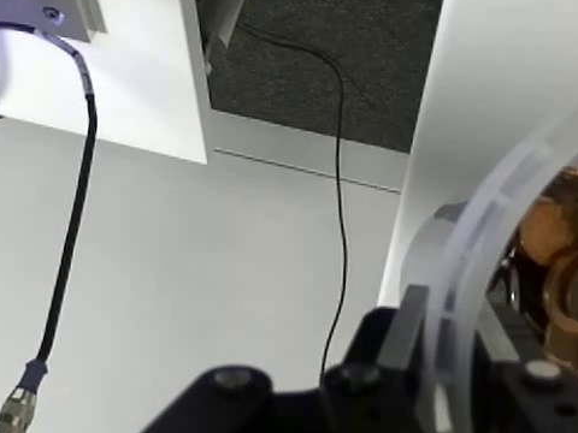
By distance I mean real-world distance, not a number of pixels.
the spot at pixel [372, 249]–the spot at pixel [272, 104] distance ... 0.46 m
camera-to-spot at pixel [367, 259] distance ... 2.09 m
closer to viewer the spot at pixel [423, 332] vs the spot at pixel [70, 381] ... The spot at pixel [423, 332]
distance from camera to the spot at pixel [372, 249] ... 2.10 m
